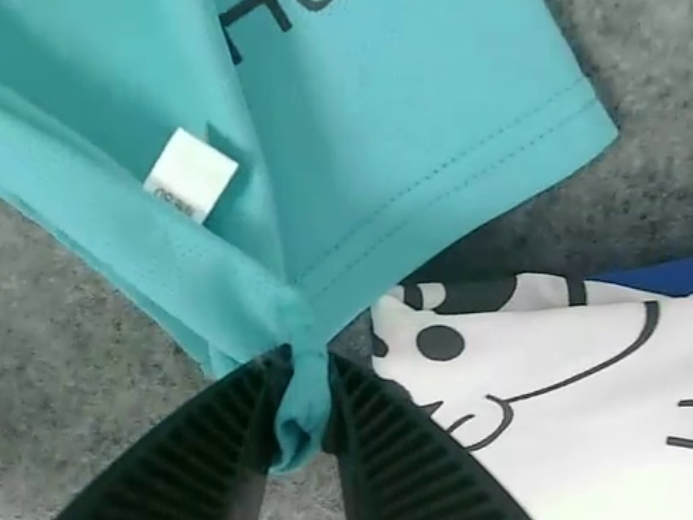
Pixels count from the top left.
**Question:** In this image, which is closer: the spot at pixel (138,464) or the spot at pixel (689,190)?
A) the spot at pixel (138,464) B) the spot at pixel (689,190)
**Answer:** A) the spot at pixel (138,464)

**Question:** Which one is deeper in the image, the spot at pixel (257,437) or the spot at pixel (625,70)?
A) the spot at pixel (625,70) B) the spot at pixel (257,437)
**Answer:** A) the spot at pixel (625,70)

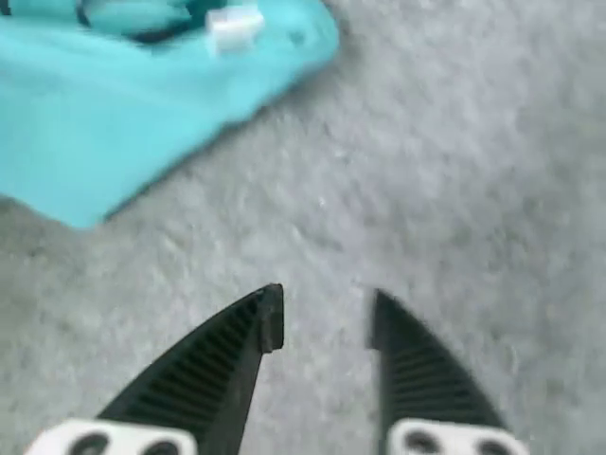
**Question:** In this image, which is closer: the spot at pixel (518,208) or the spot at pixel (225,420)?
A) the spot at pixel (518,208) B) the spot at pixel (225,420)
**Answer:** B) the spot at pixel (225,420)

